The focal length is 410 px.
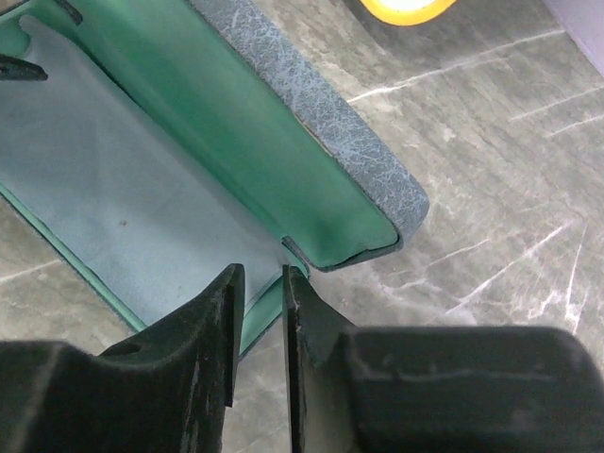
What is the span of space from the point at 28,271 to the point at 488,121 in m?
0.24

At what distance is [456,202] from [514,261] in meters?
0.05

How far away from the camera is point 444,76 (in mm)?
237

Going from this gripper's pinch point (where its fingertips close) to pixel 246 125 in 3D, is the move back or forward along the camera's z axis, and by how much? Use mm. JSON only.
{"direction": "back", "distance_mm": 19}

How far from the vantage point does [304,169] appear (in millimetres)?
123

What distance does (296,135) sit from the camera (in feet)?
0.37

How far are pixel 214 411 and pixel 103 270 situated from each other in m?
0.09

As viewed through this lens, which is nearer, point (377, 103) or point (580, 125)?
point (377, 103)

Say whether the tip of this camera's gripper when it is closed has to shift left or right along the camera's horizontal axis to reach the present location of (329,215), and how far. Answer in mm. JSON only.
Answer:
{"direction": "right", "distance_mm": 23}

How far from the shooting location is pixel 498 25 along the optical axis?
260 mm

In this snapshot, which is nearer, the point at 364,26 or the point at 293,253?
the point at 293,253

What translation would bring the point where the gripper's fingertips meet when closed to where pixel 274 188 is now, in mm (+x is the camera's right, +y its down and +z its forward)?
(4, -32, -2)

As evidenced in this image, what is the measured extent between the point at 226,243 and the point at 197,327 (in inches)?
3.40

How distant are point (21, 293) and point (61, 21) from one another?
109 millimetres

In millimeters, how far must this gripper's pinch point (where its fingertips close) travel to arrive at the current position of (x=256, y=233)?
28

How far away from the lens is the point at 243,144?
0.14m

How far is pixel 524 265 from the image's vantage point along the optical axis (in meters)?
0.23

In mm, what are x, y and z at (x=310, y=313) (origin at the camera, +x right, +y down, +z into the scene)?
(2, 20, 95)

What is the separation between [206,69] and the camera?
123mm

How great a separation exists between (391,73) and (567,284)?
0.503 feet

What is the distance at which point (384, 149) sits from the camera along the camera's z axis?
0.11 metres

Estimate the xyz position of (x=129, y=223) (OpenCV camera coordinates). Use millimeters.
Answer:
(-70, -1, 161)

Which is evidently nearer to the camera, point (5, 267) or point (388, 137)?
point (5, 267)

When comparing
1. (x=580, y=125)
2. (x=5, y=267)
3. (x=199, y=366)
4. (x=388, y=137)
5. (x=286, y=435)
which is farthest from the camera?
(x=580, y=125)

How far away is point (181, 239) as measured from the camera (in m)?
0.17

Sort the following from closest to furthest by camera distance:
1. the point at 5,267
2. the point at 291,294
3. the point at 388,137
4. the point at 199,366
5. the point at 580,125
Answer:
the point at 199,366
the point at 291,294
the point at 5,267
the point at 388,137
the point at 580,125

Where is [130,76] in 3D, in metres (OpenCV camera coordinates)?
(-0.068, -0.059, 0.157)
